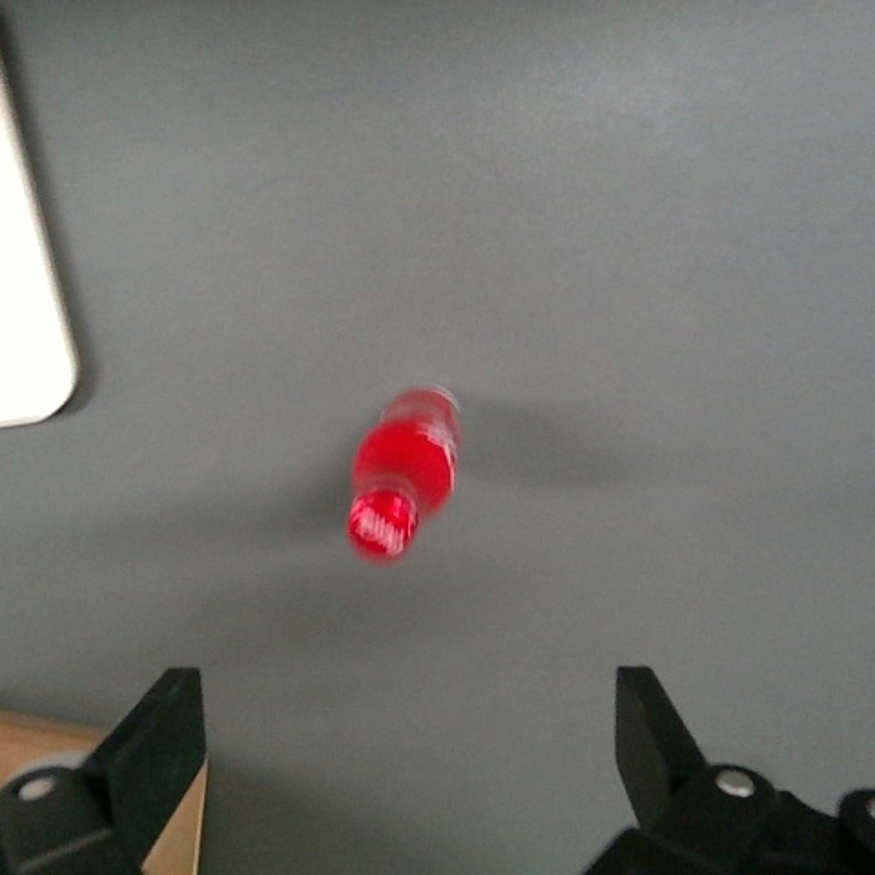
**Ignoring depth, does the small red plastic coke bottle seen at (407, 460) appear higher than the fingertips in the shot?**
yes

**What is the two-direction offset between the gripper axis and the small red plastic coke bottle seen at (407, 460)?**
left 0.8 cm and up 2.4 cm

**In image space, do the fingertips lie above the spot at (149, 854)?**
yes

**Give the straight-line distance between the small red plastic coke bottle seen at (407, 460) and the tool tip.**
15.9 cm

